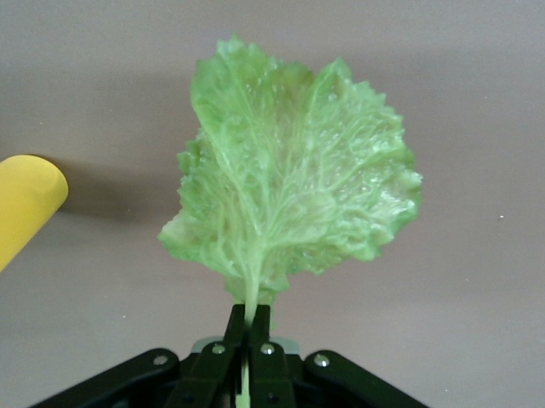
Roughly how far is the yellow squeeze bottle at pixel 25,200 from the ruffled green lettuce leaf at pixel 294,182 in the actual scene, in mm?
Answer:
178 millimeters
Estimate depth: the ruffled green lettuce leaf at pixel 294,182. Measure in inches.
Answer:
5.1 inches
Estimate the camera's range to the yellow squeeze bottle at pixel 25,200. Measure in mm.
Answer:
203 millimeters
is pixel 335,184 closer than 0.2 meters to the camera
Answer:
yes
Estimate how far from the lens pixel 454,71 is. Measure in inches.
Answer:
9.5 inches
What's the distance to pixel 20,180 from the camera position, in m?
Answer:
0.212 meters
